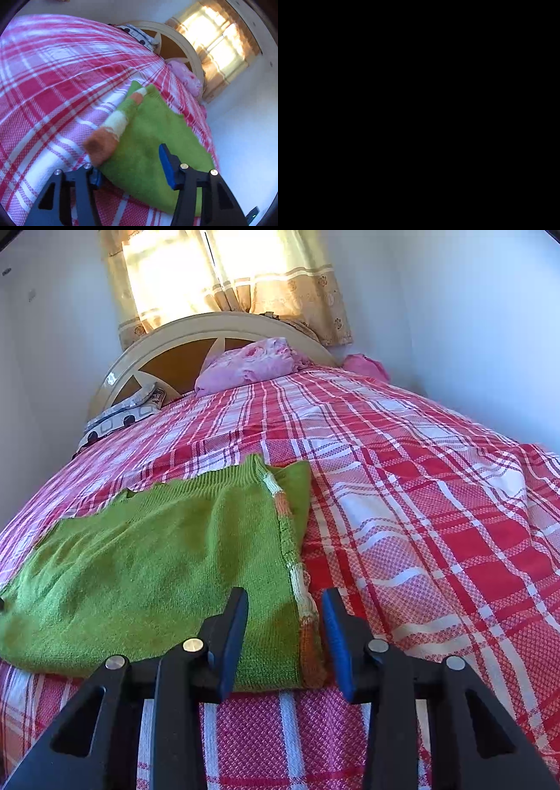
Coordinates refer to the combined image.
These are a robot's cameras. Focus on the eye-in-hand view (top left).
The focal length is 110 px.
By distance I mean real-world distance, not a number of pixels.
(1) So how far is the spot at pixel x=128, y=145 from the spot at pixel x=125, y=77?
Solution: 20.2 centimetres.
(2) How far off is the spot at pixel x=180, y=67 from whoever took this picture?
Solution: 117.1 centimetres.
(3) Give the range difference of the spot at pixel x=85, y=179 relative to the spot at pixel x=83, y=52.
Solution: -13.7 centimetres.
